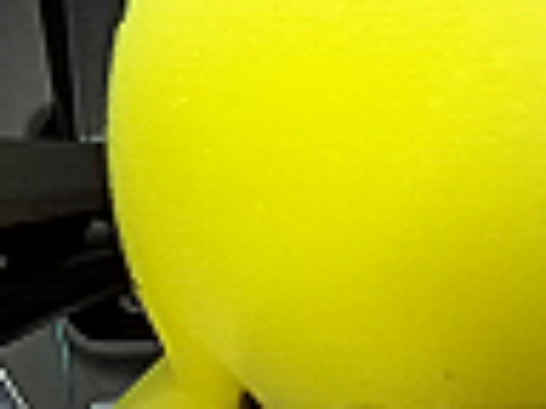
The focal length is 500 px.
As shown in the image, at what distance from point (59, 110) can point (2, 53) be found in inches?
3.42

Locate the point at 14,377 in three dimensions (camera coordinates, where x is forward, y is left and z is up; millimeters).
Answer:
(464, 253, -171)

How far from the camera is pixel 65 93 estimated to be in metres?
0.458

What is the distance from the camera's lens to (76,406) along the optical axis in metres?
0.447

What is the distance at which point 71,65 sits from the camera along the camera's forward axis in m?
0.470

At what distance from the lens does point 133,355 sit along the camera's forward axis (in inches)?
16.27

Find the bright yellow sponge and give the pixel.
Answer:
(412, 156)

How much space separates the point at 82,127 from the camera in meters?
0.460

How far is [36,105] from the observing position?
17.64 inches

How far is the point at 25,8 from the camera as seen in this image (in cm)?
45.0

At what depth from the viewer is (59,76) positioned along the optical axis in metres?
0.457

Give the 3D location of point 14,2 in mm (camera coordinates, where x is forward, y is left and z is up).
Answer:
(452, 253, 199)
